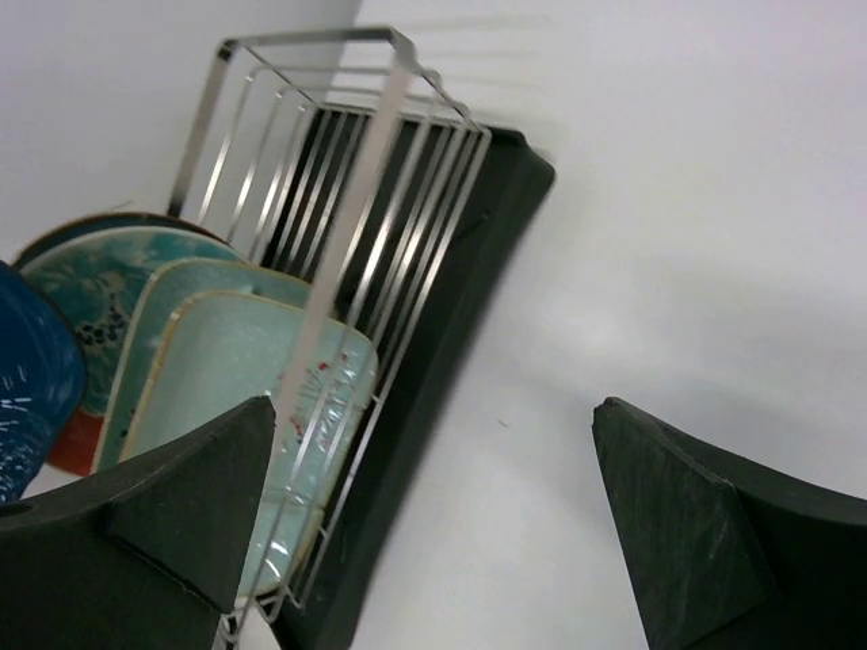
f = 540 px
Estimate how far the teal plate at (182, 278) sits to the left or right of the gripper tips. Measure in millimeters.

Left 167mm

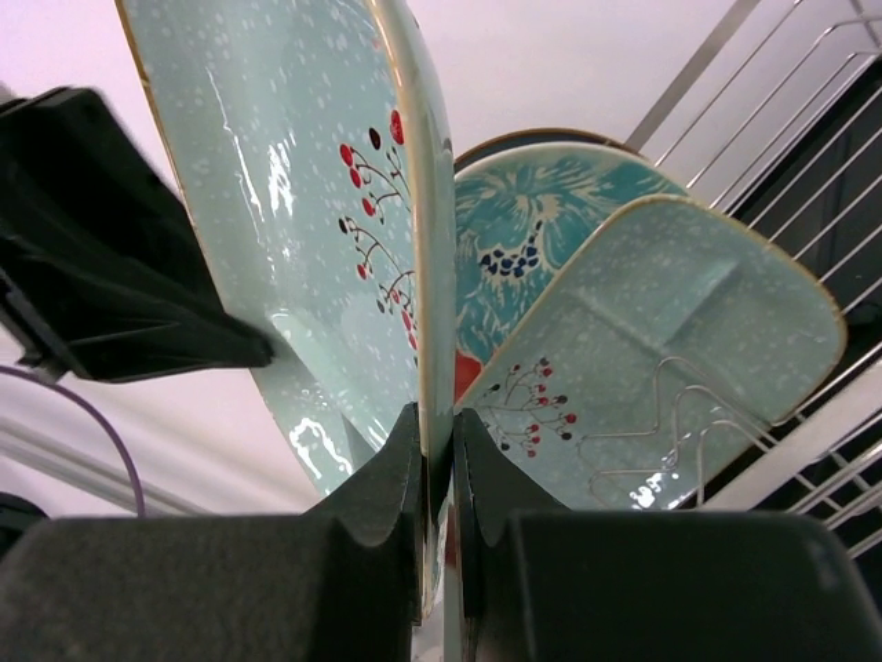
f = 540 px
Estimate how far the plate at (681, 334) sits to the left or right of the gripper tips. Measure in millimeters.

Right 121mm

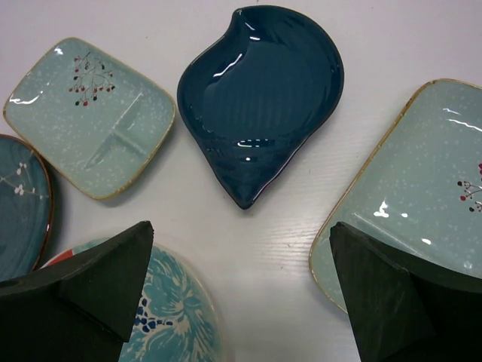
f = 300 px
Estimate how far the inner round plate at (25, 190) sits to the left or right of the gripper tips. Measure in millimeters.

Left 239mm

